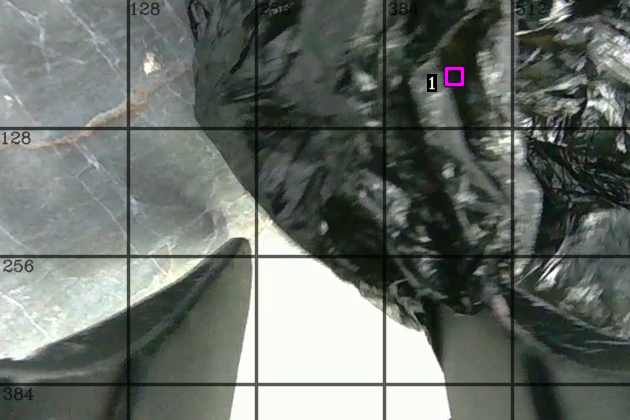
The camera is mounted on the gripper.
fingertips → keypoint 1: 0.076 m
